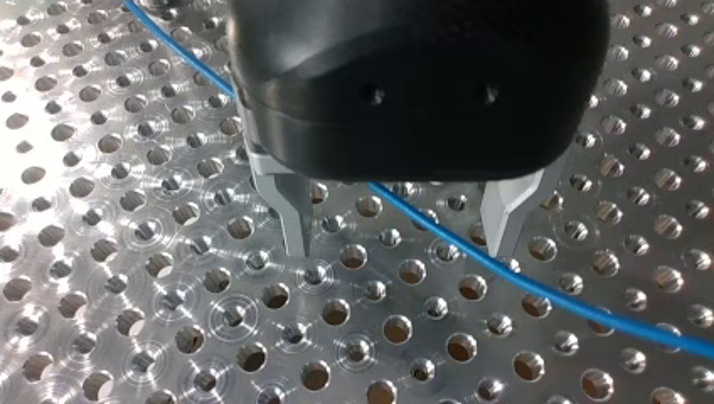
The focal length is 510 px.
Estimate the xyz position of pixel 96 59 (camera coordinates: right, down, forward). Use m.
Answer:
(-0.111, -0.066, 0.214)

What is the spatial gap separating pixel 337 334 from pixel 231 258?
0.145 feet

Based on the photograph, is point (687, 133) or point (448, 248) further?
point (687, 133)

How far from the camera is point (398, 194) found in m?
0.183

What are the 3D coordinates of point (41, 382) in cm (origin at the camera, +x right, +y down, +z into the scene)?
(-9.5, 4.9, 15.2)

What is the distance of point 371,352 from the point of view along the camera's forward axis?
0.156 meters

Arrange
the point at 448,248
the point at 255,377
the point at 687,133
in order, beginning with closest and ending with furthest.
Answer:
the point at 255,377, the point at 448,248, the point at 687,133

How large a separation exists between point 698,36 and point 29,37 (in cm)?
28.9

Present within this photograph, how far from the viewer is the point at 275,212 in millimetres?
179

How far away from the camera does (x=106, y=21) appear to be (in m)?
0.225

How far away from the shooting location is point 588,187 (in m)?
0.185

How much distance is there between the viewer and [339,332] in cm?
15.9

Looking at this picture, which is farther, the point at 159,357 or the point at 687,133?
the point at 687,133

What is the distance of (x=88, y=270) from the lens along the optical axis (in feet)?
0.554

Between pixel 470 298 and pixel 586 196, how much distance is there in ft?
0.188

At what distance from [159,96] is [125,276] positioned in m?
0.077

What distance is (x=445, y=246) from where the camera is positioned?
0.173m

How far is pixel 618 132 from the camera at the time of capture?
197mm

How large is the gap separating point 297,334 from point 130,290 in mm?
56

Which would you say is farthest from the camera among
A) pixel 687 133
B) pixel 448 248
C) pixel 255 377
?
pixel 687 133

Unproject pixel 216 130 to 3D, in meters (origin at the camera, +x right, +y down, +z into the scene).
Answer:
(-0.056, -0.034, 0.196)

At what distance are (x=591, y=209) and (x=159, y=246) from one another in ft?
0.491
